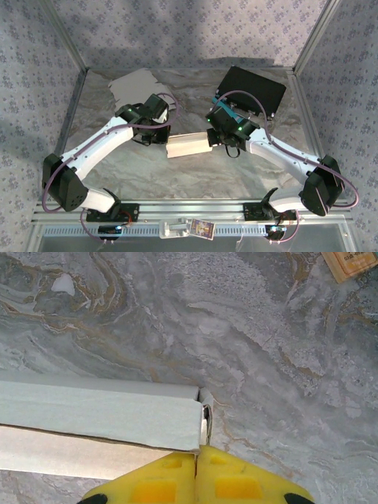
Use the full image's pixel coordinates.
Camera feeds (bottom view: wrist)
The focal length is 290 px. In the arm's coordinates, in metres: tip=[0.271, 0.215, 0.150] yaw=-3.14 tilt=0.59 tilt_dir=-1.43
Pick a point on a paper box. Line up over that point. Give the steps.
Paper box: pixel (81, 413)
Where the gripper would land: (210, 423)
Offset right in the picture: about -0.043 m
Offset up in the picture: about 0.016 m
Picture right, in the arm's axes = (cos(yaw), sin(yaw)) = (cos(-3.14), sin(-3.14)) = (-1.000, -0.002)
Picture up, in the arm's axes = (-sin(yaw), cos(yaw)) = (0.002, -1.000)
Move = offset right * picture right + offset up * picture up = -0.043 * (-1.000, -0.002) + 0.016 * (0.002, -1.000) = (0.043, -0.016) m
Goal = tip + move = (0.271, 0.215) + (0.043, -0.016) = (0.314, 0.199) m
Distance to move = sqrt(0.043^2 + (-0.016)^2) = 0.046 m
Already lined up (within 0.02 m)? 0.046 >= 0.02, so no
